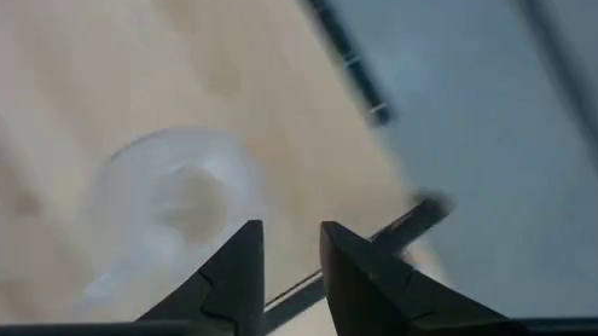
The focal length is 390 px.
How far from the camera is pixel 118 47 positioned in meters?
0.223

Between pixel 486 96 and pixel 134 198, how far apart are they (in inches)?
54.44

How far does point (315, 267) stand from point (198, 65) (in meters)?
0.143

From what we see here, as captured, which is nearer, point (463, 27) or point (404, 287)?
point (404, 287)

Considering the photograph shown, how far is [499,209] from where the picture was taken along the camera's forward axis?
1.376 m

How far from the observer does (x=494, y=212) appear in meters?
1.372

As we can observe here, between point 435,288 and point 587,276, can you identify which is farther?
point 587,276

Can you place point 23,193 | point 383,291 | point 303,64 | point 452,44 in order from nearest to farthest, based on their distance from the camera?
point 383,291 < point 303,64 < point 23,193 < point 452,44

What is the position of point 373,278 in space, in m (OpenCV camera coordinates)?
(0.014, 0.021, 0.075)

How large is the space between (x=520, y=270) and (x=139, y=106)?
1.483 m

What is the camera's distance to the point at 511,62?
139.9 centimetres

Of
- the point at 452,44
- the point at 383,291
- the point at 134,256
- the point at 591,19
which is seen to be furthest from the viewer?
the point at 591,19

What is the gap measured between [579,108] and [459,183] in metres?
0.527

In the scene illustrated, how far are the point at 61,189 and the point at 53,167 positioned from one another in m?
0.013

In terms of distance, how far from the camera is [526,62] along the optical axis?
141.2 centimetres

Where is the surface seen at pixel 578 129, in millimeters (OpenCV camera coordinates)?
(967, -132, 1450)

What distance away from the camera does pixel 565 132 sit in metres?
1.439

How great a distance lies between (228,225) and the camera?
0.771 feet

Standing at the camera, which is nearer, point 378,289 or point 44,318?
point 378,289

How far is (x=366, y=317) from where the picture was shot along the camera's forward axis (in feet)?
0.255

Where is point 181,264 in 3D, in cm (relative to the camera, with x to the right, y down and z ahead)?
(-7.0, 5.7, 22.9)

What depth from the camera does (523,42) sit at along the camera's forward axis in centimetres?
141.2

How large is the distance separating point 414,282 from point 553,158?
1.600 metres
